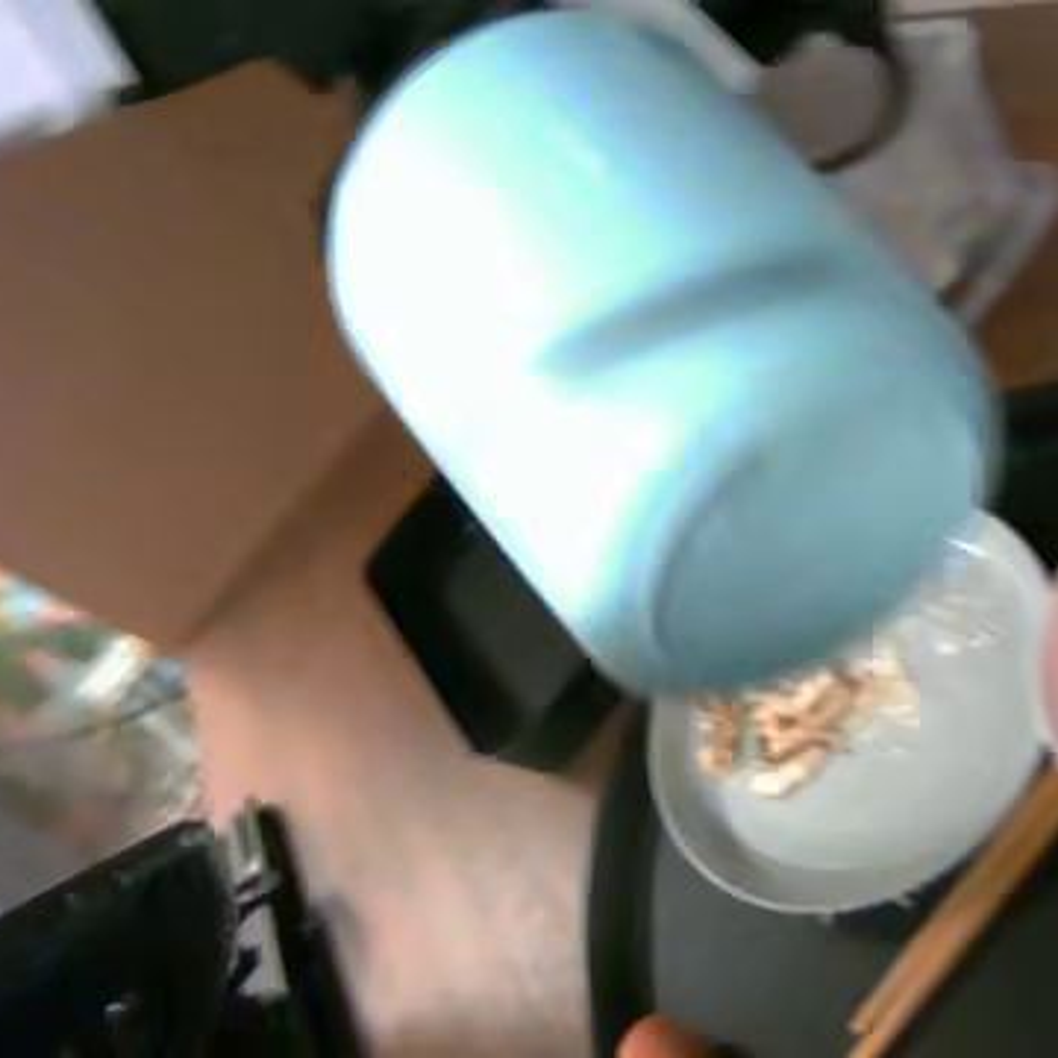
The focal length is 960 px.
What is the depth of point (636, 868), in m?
0.423
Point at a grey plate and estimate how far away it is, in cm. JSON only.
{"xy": [824, 850], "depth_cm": 37.4}
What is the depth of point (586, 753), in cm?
49.1
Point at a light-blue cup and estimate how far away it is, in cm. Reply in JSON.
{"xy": [674, 368], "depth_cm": 10.9}
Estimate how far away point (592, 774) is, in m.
0.480
